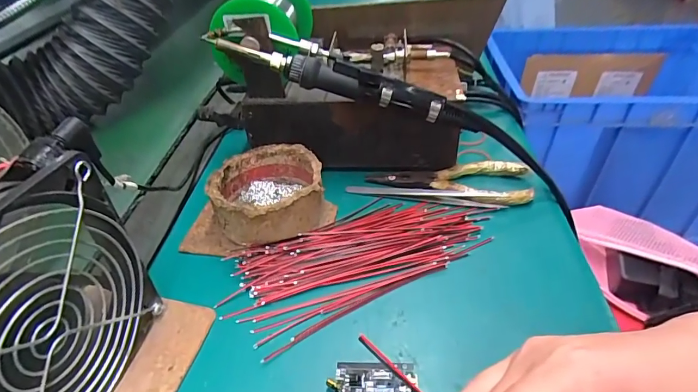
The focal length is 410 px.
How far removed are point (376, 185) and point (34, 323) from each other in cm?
24.4

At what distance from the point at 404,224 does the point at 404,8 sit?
214mm

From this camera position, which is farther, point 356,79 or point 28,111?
point 28,111

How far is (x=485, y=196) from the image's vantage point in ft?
1.03

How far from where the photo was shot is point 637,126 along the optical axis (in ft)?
2.65

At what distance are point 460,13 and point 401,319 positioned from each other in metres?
0.31

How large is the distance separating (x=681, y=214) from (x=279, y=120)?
3.313 ft

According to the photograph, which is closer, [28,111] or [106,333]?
[106,333]

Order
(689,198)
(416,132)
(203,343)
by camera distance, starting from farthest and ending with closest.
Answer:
(689,198) > (416,132) > (203,343)

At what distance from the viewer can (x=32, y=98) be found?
0.38 metres

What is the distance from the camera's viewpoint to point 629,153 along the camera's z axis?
848 mm

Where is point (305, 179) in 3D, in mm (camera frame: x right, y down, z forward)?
(-37, -14, 342)

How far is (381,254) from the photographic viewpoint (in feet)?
0.92

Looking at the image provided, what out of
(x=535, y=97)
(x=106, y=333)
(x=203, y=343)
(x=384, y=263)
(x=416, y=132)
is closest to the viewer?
(x=106, y=333)

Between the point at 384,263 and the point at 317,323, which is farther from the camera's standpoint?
the point at 384,263

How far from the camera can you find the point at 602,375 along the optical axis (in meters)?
0.15

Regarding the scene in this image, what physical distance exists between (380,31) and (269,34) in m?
0.16

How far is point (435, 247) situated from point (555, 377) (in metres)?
0.14

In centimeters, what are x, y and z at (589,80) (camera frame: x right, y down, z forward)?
(65.1, -31.3, 113.0)

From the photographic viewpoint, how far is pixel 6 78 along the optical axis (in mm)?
373

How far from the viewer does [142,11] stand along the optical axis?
1.317 feet

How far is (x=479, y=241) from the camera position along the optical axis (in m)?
0.29

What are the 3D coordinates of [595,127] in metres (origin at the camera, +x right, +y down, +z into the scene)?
(0.484, -0.134, 0.816)
